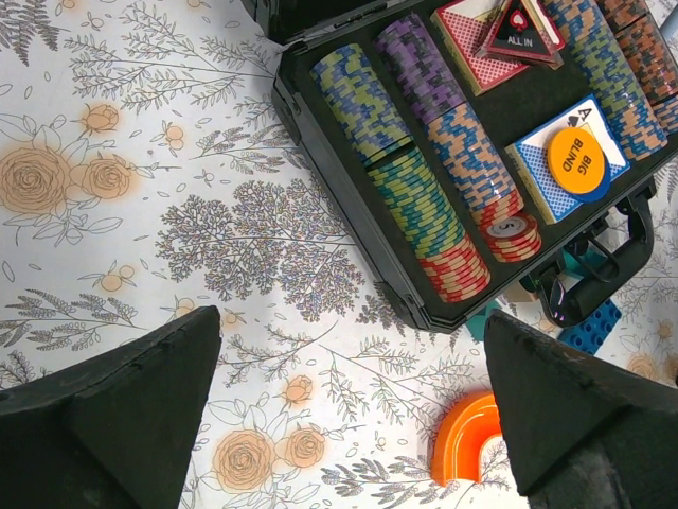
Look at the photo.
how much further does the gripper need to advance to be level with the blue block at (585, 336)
about 11.7 centimeters
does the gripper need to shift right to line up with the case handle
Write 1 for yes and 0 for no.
1
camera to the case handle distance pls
about 35.2 centimeters
